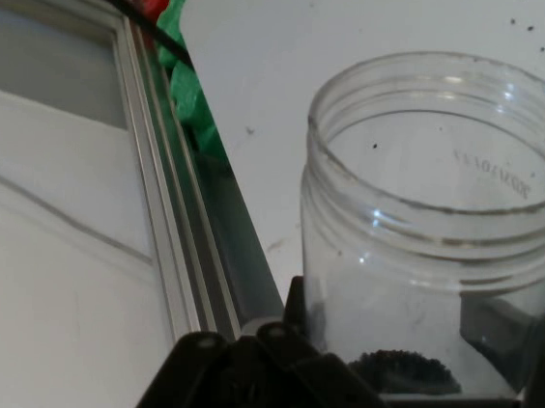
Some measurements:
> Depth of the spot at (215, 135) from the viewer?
33.1in
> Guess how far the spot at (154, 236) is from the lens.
27.5in
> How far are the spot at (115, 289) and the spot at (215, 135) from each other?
11.5in
